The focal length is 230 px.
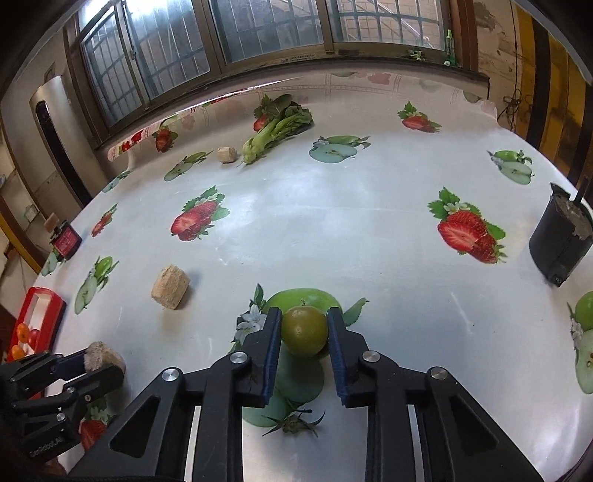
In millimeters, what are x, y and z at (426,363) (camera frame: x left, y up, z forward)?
(-68, -59, 103)

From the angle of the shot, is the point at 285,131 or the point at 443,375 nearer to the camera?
the point at 443,375

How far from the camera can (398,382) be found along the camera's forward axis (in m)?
0.06

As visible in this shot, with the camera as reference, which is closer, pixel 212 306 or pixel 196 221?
pixel 212 306

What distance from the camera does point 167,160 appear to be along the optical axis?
39.5cm

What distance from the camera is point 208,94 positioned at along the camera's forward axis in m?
0.95

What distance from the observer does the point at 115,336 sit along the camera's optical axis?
14.3 cm

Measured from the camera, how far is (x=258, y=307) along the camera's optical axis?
0.473 feet

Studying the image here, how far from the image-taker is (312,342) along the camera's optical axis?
0.11m

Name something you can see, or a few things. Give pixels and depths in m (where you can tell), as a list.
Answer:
- round green fruit (305, 331): 0.108 m
- red-labelled jar (67, 240)
- dark cup (562, 245)

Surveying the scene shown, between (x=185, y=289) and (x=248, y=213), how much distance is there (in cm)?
9.4

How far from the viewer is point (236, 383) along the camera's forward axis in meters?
0.07

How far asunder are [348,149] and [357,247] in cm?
16.8

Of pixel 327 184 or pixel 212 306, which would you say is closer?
pixel 212 306

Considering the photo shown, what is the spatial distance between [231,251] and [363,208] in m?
0.12

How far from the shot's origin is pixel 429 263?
143 mm

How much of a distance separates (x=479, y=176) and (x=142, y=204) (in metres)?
0.47

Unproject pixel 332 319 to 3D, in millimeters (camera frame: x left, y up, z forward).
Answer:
(-15, -32, 109)
